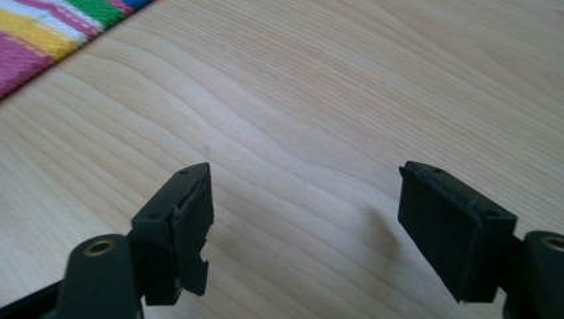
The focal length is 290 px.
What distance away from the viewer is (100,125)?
13.6 centimetres

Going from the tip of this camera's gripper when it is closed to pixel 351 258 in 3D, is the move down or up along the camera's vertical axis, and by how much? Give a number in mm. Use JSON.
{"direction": "down", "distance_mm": 31}

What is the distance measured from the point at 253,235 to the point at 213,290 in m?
0.02

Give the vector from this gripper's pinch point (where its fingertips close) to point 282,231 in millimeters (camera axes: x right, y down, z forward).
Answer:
(-8, 22, 2)

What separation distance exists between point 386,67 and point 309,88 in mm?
44

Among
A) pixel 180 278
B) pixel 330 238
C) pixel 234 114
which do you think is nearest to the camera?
pixel 180 278

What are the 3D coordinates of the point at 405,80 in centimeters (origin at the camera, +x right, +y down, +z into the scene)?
(6.4, -4.1, 14.8)

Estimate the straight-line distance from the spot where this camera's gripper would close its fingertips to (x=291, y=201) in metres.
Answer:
0.01

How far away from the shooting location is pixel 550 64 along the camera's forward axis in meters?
0.15

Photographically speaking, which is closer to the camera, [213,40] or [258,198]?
[258,198]

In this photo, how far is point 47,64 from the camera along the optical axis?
149mm

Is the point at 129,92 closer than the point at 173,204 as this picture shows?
No

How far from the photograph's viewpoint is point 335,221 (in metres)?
0.12

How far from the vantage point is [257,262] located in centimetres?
11.0

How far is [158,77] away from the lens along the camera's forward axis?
148mm

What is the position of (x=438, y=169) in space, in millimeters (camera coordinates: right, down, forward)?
(48, 3, 87)

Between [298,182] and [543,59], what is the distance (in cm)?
15.3

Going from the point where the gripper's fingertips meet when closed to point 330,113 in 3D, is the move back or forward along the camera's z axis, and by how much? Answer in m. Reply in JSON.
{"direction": "forward", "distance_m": 0.026}

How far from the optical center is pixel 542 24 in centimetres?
16.7

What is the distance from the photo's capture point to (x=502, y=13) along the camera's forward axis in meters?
0.17

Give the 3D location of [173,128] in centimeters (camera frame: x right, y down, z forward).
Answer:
(-5.0, -1.4, 13.5)

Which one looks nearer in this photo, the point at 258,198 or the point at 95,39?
the point at 258,198

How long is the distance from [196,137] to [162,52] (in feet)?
0.19

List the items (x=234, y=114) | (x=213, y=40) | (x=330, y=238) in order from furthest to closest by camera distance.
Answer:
(x=213, y=40) > (x=234, y=114) > (x=330, y=238)

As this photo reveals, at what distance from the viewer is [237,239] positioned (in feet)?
0.37

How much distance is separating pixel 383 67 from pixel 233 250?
0.12 meters

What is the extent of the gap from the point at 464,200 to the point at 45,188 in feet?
0.51
